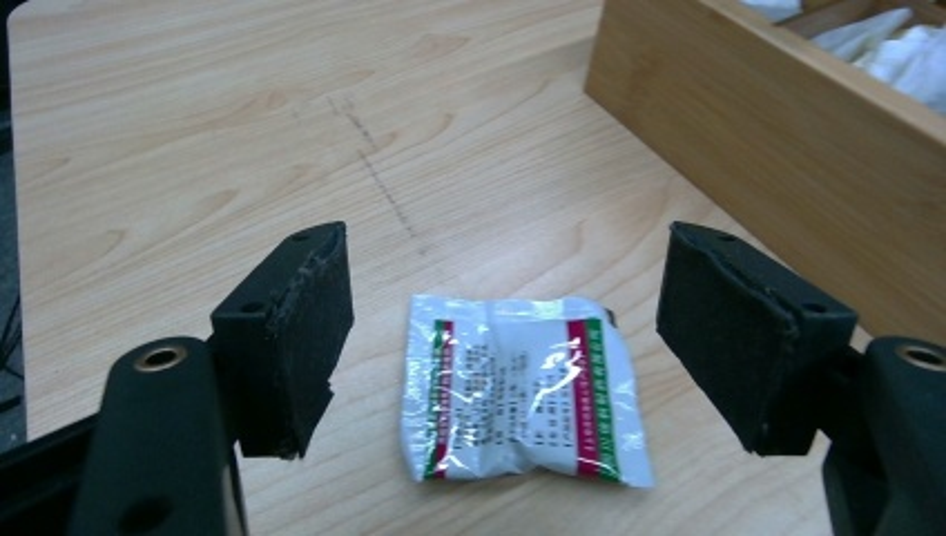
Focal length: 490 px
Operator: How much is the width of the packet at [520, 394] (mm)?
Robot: 79
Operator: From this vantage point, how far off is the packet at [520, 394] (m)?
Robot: 0.161
